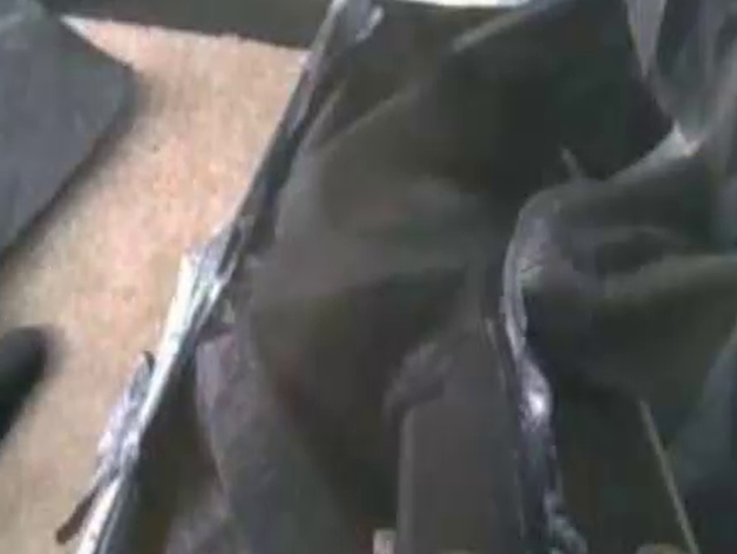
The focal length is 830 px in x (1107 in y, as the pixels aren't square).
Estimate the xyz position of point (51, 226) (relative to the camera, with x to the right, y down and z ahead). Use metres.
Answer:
(-0.276, -0.032, 0.752)

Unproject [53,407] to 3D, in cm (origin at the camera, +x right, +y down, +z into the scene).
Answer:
(-24.4, 7.7, 65.9)

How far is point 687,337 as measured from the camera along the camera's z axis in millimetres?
134

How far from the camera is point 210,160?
2.385 feet

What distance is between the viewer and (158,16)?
32.05 inches

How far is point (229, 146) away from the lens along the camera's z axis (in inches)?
28.67

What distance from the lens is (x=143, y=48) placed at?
81.6 centimetres

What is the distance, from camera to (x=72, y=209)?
75.3cm

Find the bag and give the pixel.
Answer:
(573,193)

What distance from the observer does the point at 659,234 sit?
13.6cm

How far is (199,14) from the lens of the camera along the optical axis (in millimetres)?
784
